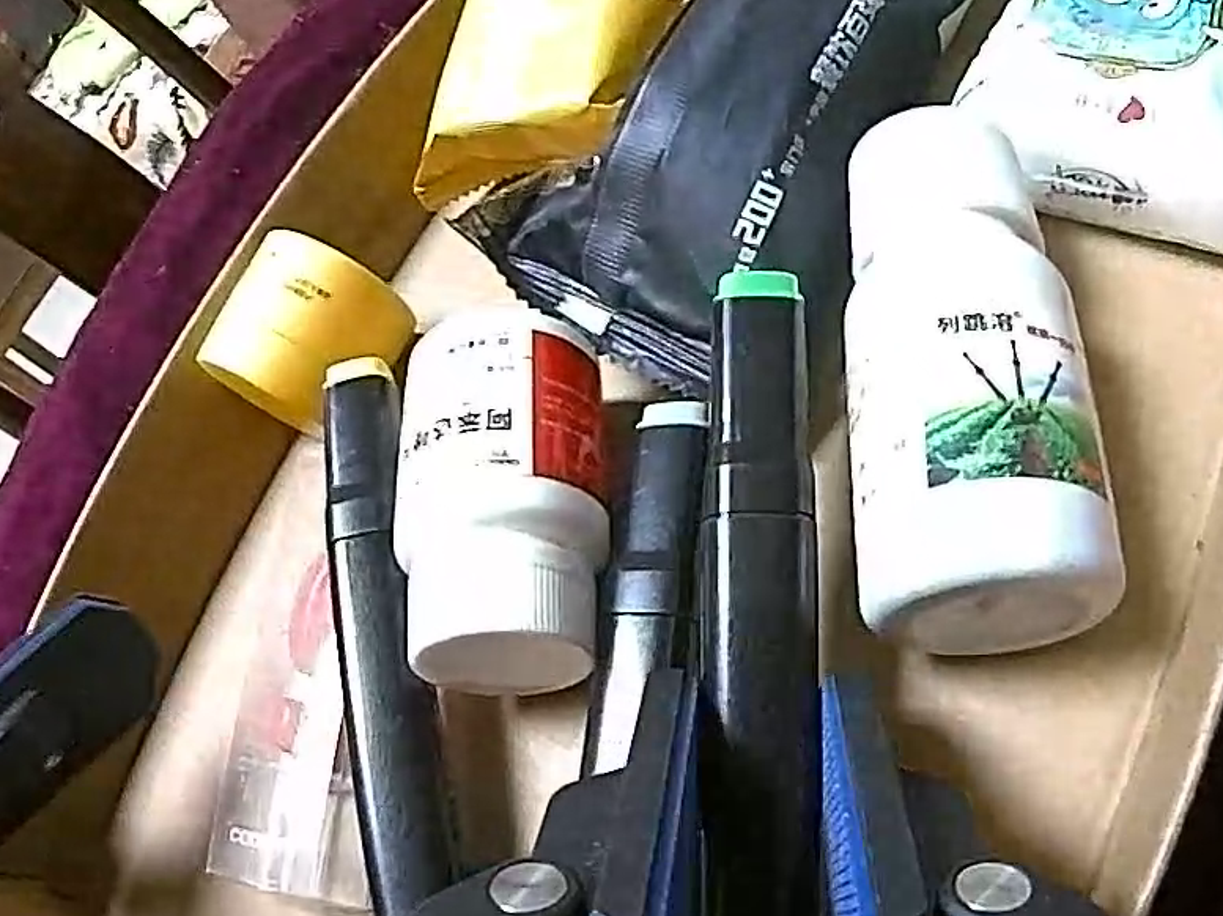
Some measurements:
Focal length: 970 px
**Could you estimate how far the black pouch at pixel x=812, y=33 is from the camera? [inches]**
That's 6.3 inches.

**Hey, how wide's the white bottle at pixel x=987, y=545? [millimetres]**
Best guess: 32 millimetres.

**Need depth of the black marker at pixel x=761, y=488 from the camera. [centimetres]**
Roughly 12.8 centimetres from the viewpoint.

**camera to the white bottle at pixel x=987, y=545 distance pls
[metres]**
Maybe 0.109 metres.

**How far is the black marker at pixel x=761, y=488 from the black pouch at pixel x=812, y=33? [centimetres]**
Around 8.5 centimetres, point to point.

